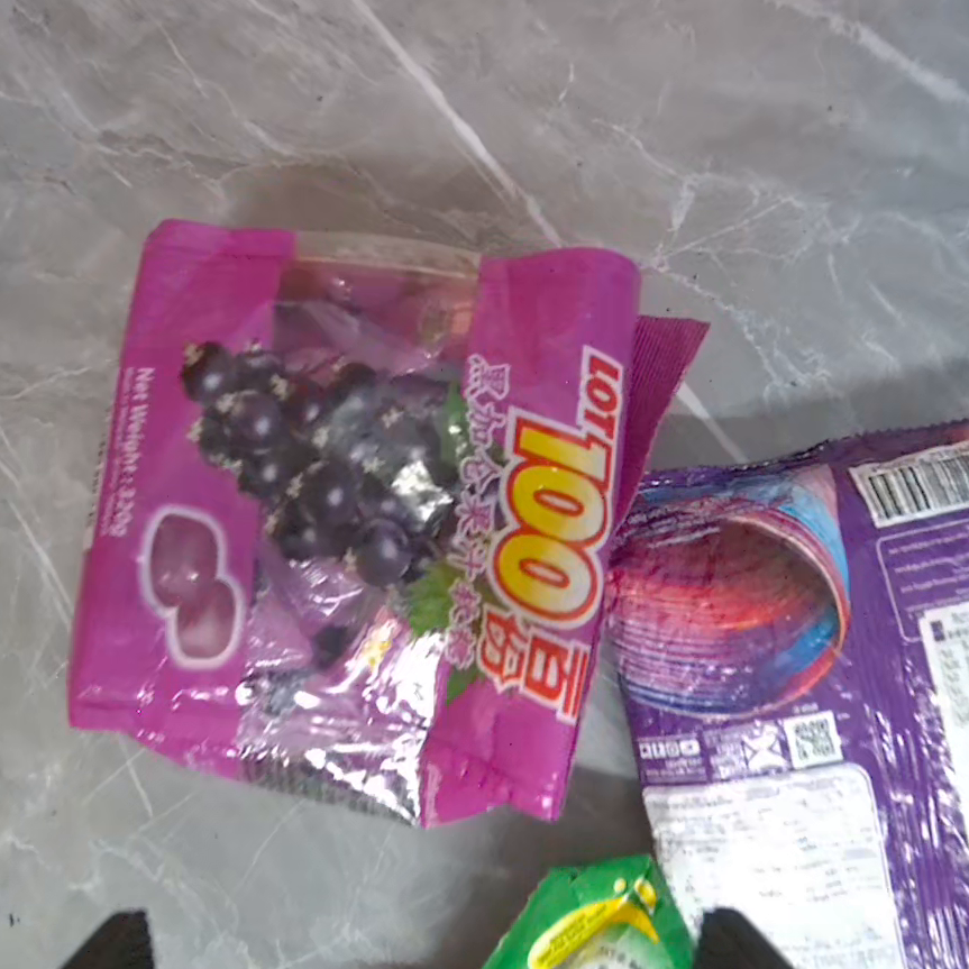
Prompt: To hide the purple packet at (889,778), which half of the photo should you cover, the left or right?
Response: right

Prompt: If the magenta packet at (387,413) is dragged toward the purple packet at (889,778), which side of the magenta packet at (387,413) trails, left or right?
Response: left

